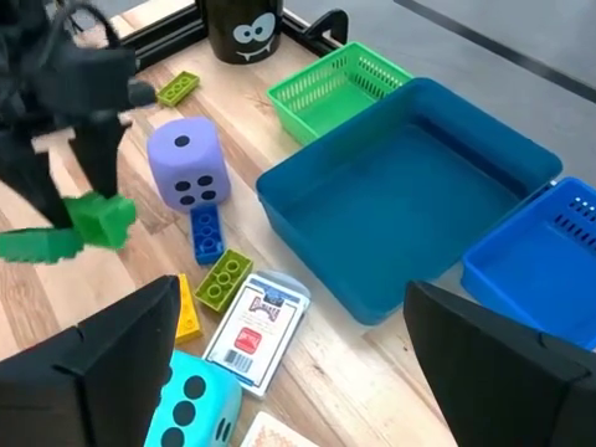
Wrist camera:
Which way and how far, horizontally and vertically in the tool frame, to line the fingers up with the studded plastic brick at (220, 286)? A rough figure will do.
The gripper should go 5cm left and 15cm down.
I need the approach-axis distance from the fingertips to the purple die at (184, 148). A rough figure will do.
34cm more.
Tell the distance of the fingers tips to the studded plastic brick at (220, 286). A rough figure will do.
31cm from the fingertips.
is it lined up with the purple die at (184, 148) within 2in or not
Nope.
